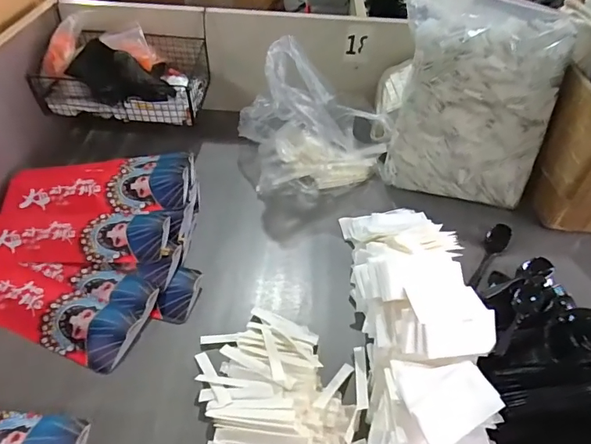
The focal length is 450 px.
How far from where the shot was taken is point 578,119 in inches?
25.25

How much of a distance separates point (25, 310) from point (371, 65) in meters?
0.69

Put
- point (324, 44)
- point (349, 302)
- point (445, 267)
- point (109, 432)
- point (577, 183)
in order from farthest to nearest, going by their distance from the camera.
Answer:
1. point (324, 44)
2. point (577, 183)
3. point (349, 302)
4. point (445, 267)
5. point (109, 432)

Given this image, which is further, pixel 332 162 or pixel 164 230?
pixel 332 162

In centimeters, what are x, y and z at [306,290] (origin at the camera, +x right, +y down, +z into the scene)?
(1.5, 9.8, 63.8)

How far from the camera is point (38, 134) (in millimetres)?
774

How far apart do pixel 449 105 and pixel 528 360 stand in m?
0.39

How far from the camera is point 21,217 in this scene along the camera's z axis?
0.65m

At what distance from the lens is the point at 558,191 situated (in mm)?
698

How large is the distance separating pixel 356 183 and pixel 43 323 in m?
0.52

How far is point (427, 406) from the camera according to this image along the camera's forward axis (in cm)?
42.9

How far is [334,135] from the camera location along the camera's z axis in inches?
28.26

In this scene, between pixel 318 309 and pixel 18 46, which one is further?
pixel 18 46

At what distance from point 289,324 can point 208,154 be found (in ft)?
1.27

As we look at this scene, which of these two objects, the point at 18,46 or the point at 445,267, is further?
the point at 18,46

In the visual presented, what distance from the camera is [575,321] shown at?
51.5cm

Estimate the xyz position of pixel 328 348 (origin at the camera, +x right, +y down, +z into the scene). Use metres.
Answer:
(0.042, 0.160, 0.566)

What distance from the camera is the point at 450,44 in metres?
0.64

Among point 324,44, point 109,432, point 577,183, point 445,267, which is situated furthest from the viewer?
point 324,44

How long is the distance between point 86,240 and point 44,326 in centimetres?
12.2

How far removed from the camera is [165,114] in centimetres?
77.5

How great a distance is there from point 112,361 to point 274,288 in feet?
0.74

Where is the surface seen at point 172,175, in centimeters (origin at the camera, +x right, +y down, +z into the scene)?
(-18.2, -6.9, 65.9)
